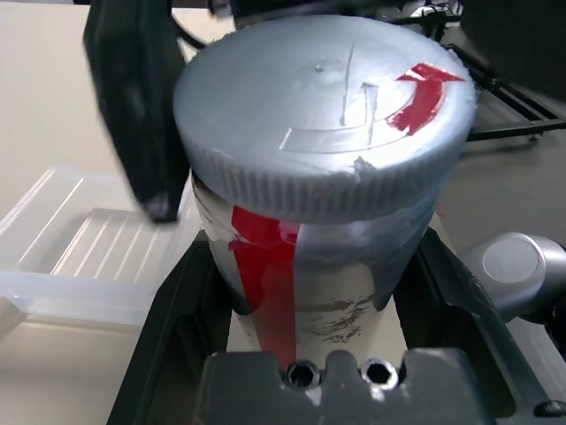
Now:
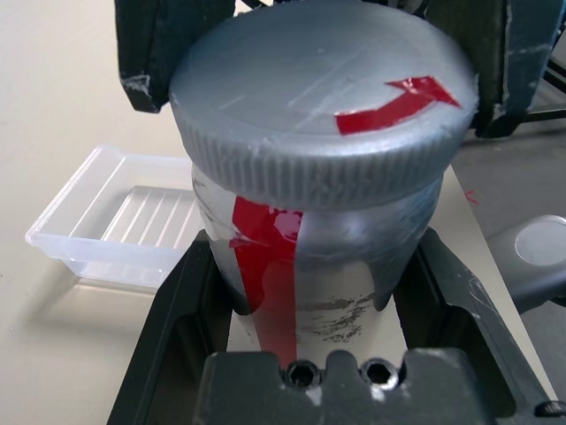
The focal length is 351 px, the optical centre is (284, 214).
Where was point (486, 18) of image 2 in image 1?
moved
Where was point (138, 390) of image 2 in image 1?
on the gripper
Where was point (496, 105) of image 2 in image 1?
moved
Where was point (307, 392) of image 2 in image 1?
on the gripper
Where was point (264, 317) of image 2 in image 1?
on the gripper
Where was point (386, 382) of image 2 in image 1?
on the gripper
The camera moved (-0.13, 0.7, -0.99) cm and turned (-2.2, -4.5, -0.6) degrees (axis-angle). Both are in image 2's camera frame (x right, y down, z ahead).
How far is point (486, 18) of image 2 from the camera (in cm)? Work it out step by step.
Match in image 1: it moved, so can't triangulate
Depth ≈ 6.5 cm
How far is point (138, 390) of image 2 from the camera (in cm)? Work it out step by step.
Match in image 1: it moves with the camera, so can't triangulate
Depth ≈ 6.5 cm
